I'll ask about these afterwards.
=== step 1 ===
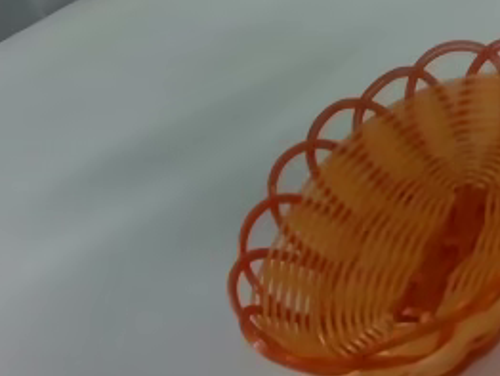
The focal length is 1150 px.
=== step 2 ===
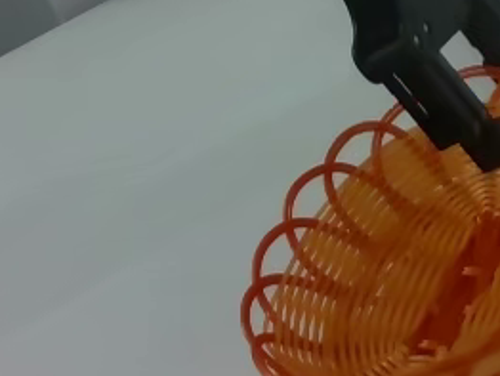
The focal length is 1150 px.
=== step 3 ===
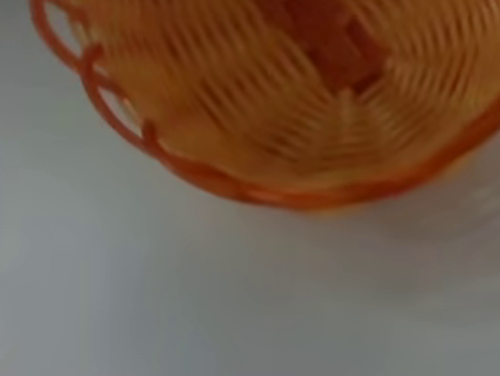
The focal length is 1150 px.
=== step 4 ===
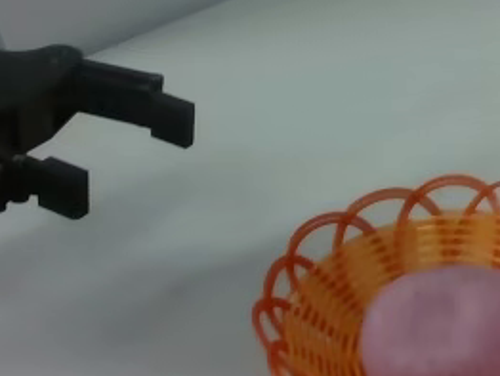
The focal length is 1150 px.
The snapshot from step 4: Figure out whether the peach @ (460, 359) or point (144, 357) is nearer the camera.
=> peach @ (460, 359)
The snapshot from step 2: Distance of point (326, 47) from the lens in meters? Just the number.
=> 0.640
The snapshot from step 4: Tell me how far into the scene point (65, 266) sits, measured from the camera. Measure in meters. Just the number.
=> 0.590
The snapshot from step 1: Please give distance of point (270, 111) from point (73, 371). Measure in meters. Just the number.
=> 0.177
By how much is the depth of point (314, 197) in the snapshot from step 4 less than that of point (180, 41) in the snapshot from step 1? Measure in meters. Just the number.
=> 0.143
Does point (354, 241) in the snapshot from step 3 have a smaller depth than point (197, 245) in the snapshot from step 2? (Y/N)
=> Y
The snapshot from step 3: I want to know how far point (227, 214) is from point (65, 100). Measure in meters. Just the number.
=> 0.069
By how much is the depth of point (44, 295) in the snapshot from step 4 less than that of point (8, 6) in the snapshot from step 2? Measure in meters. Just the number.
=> 0.587
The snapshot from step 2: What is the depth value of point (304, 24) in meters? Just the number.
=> 0.679
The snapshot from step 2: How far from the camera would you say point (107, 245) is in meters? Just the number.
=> 0.552
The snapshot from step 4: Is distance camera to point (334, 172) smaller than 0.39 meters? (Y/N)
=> N
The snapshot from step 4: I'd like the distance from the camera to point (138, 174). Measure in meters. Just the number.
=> 0.667
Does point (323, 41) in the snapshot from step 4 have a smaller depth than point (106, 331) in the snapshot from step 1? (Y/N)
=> N
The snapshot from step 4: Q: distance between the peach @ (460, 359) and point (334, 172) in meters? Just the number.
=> 0.245
